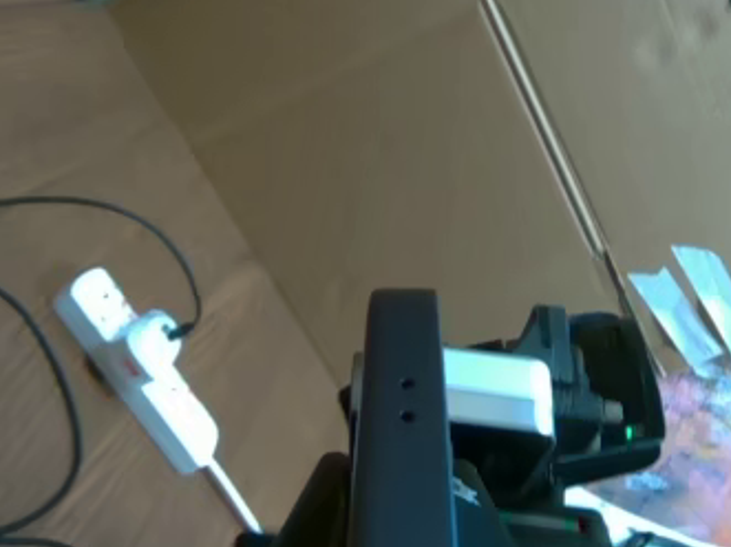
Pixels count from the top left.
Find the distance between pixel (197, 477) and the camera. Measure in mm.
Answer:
By my estimate, pixel (197, 477) is 709 mm from the camera.
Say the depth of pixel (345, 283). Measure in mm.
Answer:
The camera sees pixel (345, 283) at a depth of 1030 mm.
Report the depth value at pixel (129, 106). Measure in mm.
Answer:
From the viewpoint of this photo, pixel (129, 106) is 879 mm away.
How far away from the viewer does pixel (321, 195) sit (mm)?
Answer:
Pixel (321, 195) is at a depth of 983 mm.
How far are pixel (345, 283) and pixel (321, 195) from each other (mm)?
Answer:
From pixel (345, 283) to pixel (321, 195) it is 134 mm.
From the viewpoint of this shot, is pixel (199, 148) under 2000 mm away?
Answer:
yes
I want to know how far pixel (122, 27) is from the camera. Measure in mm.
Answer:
From the viewpoint of this photo, pixel (122, 27) is 930 mm away.
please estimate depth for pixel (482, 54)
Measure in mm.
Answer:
The distance from the camera to pixel (482, 54) is 880 mm.
